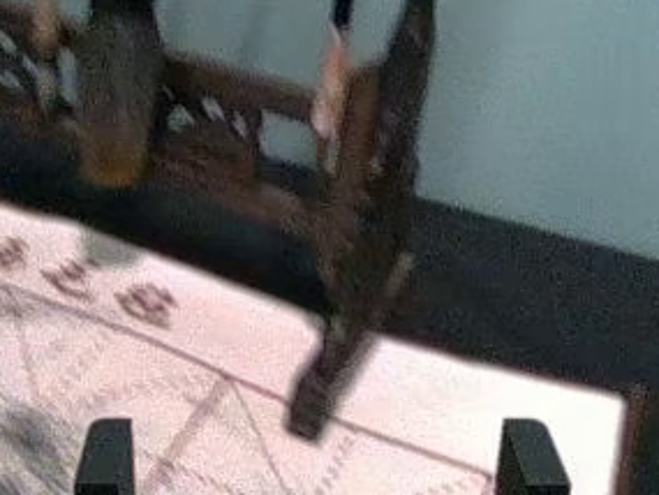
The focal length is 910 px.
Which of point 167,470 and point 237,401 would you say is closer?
point 167,470

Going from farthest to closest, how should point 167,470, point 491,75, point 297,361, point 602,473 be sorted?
point 491,75
point 297,361
point 602,473
point 167,470

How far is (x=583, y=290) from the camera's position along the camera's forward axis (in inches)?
16.46

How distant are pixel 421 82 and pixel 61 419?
169mm

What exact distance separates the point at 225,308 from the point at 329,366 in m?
0.072

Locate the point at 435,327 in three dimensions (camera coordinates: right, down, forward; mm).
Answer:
(43, 32, 385)

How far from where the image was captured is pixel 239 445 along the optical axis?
0.320m

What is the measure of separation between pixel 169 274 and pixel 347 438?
111 millimetres

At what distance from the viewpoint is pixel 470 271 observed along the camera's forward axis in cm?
42.1

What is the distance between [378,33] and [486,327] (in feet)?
0.491

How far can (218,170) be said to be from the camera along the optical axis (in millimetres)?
349

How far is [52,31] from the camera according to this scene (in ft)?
1.101

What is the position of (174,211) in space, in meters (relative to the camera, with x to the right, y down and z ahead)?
(-0.074, -0.017, 0.429)

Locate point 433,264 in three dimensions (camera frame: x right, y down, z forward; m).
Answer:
(0.047, 0.007, 0.421)

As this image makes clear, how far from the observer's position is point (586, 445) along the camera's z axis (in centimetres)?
33.9

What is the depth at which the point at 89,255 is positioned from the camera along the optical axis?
39.4 cm

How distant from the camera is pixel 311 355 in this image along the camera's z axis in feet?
1.080

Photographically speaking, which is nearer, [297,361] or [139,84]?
[139,84]

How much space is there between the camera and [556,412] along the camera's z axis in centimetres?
35.0

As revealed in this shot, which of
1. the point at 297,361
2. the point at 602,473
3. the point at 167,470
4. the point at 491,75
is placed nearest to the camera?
the point at 167,470

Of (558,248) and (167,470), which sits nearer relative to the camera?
(167,470)

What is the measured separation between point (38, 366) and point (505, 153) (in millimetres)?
239

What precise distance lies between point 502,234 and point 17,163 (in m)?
0.244
